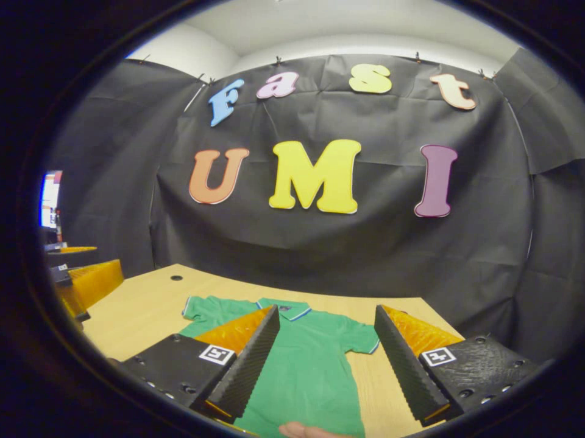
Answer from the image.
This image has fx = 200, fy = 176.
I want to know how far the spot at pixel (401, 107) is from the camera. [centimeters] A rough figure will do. 58 cm
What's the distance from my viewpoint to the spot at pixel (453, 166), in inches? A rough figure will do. 19 in
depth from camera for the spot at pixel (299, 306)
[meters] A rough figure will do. 0.57 m
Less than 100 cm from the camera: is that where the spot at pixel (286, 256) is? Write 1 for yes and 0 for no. 1
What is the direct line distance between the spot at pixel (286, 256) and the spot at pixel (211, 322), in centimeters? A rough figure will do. 41 cm
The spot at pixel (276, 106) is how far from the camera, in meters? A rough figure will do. 0.77 m
